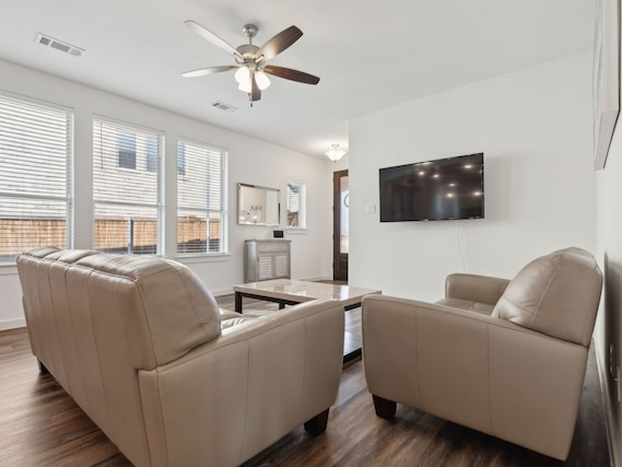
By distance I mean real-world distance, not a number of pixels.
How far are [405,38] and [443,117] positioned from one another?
53.9 inches

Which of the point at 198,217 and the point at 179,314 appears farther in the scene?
the point at 198,217

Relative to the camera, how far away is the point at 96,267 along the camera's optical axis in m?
1.15

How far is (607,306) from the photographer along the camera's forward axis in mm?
1647

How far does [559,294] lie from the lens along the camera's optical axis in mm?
1208

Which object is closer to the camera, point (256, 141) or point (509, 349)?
point (509, 349)

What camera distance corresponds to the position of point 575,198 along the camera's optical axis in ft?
10.6

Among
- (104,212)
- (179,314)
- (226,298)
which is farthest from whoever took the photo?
(226,298)

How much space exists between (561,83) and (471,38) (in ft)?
3.63

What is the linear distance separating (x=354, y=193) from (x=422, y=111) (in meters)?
1.39

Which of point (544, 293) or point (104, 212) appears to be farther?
point (104, 212)

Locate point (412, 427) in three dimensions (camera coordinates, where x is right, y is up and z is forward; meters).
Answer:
(0.49, -0.94, 1.64)

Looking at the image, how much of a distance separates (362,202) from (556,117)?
236cm

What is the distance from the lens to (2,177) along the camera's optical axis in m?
3.34

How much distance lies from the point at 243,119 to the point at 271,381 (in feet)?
14.4

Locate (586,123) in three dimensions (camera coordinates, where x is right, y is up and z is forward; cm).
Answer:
(257, 103, 317)

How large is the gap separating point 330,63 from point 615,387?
324 centimetres

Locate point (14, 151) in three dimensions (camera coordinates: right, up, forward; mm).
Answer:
(-3047, 843, 3404)

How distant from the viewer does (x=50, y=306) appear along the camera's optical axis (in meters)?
1.61

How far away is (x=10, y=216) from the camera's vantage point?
133 inches

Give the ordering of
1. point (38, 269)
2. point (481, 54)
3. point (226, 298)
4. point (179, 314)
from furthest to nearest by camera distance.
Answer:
point (226, 298) > point (481, 54) > point (38, 269) > point (179, 314)

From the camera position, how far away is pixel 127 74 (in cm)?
358

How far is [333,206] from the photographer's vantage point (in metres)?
7.34
